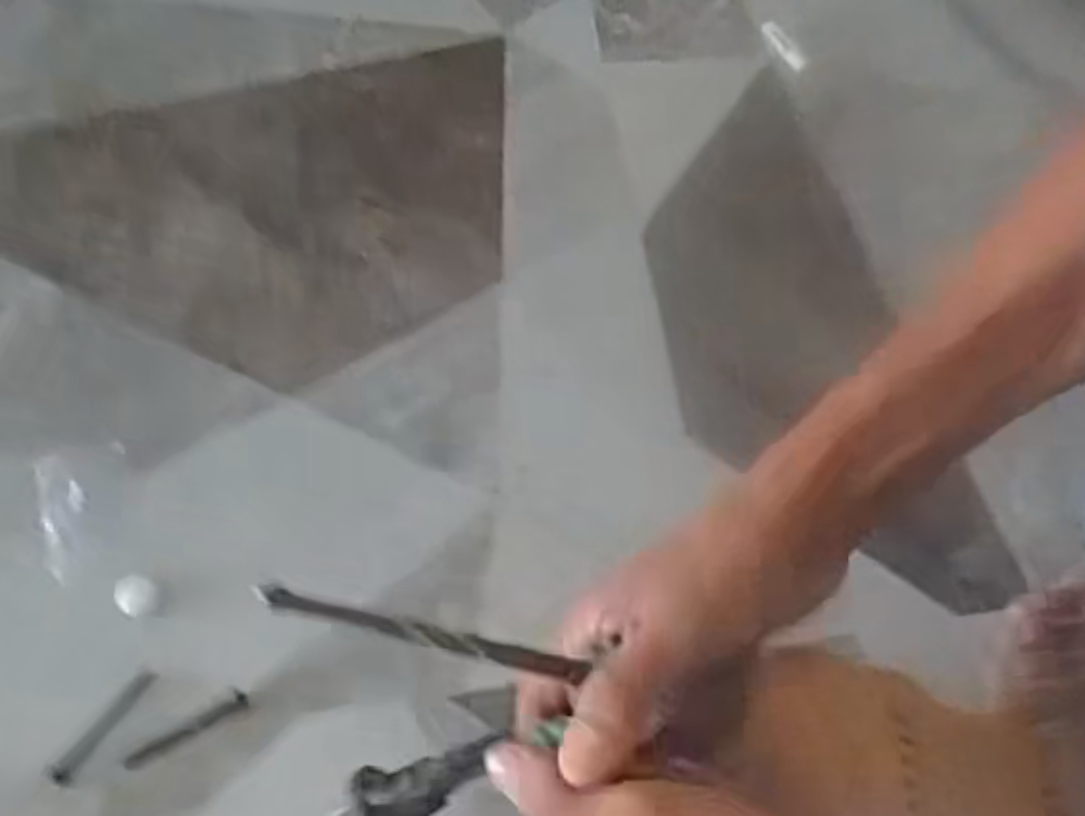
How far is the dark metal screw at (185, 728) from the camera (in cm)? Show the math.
Edges: (122, 763), (246, 695)
True size ~ 6.4 cm
Size in pixels = sqrt((246 - 122)**2 + (763 - 695)**2) = 141 px
Focal length ~ 1110 px
Depth = focal length * true size / size in pixels = 1110 * 6.4 / 141 = 50.4 cm
